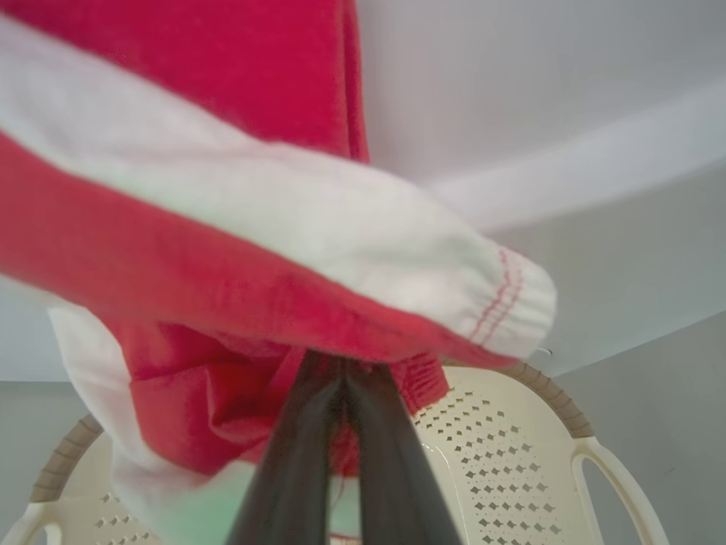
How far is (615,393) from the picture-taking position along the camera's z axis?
406 mm

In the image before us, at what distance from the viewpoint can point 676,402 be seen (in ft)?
1.378

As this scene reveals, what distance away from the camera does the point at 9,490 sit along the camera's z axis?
25.4 cm

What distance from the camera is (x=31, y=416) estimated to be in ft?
0.909

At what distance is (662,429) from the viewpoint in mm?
400

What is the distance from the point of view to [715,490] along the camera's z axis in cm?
38.4

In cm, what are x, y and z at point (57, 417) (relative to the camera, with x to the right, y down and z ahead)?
(-24.9, 11.9, 28.0)

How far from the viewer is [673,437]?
0.400 m

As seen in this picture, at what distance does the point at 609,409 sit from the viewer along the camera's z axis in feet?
1.299

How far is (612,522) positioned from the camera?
33.6 centimetres
